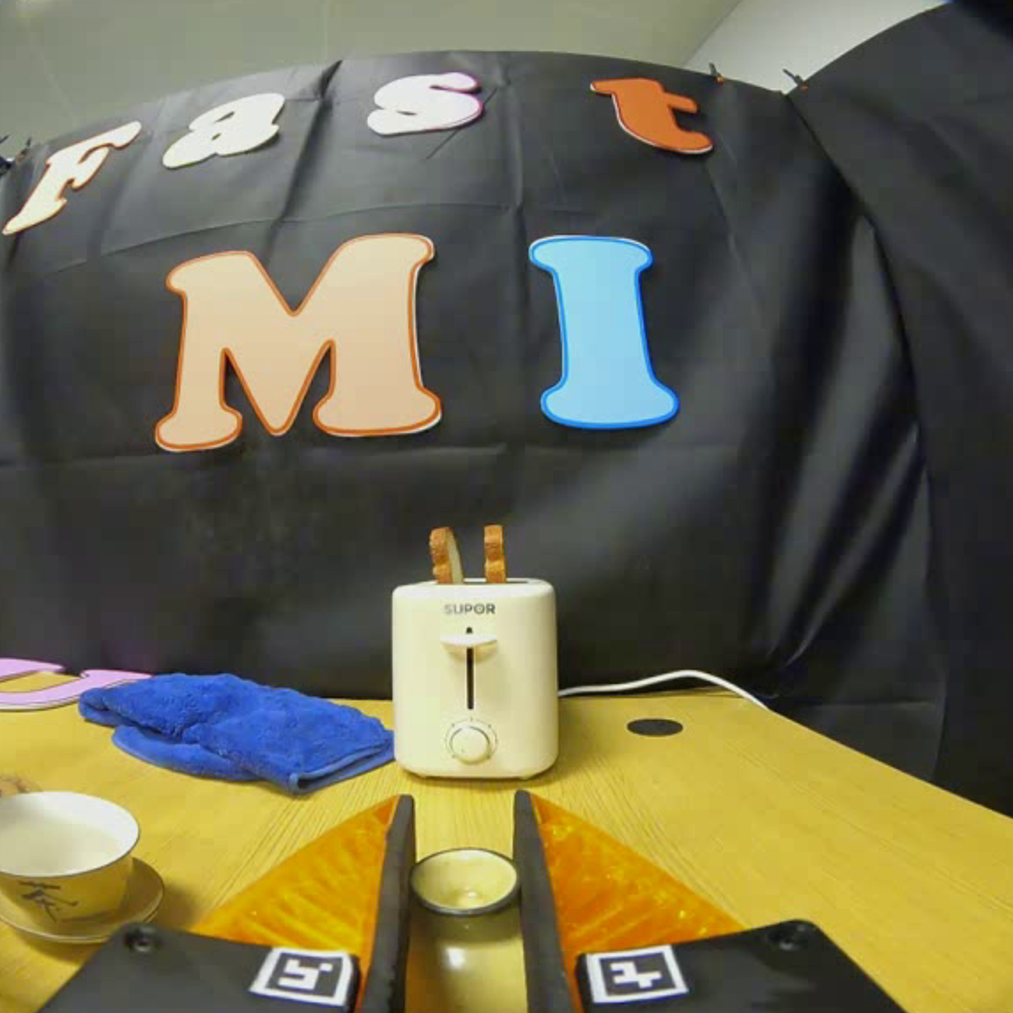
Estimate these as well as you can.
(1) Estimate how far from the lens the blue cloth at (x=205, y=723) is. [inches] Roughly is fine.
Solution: approximately 19in
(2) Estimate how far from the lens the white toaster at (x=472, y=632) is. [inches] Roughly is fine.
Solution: approximately 17in
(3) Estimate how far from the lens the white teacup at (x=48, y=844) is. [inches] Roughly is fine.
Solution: approximately 7in
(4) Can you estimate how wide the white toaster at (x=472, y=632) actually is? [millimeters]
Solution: approximately 131mm
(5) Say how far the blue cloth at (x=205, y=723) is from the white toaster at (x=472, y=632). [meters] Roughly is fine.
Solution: approximately 0.29m
